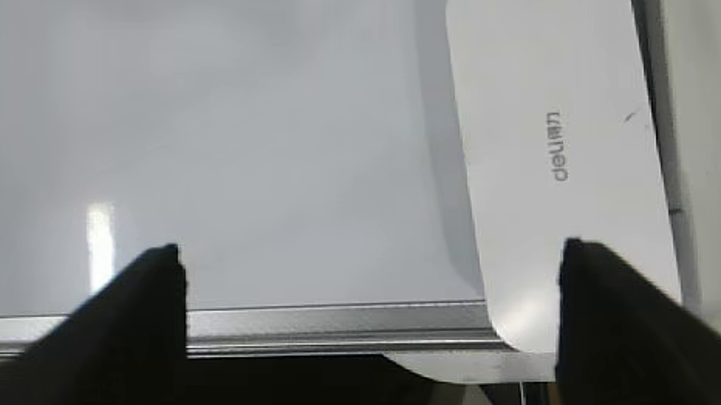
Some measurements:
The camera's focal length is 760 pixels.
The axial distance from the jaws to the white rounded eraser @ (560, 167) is 11.7 cm.
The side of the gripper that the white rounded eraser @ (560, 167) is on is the right.
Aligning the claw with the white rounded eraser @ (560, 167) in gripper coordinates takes 6.5 cm to the right and 3.8 cm down.
